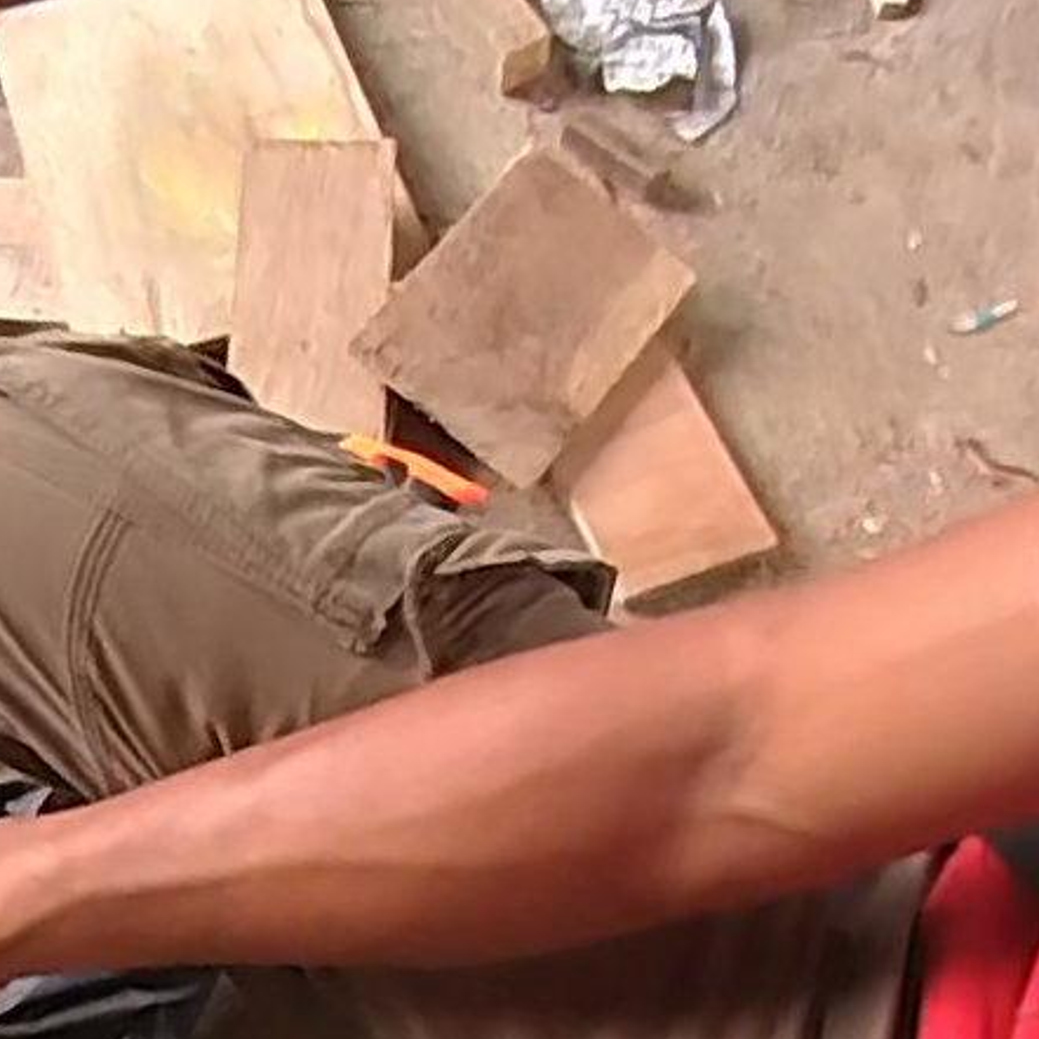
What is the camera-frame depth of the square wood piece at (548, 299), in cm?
94.5
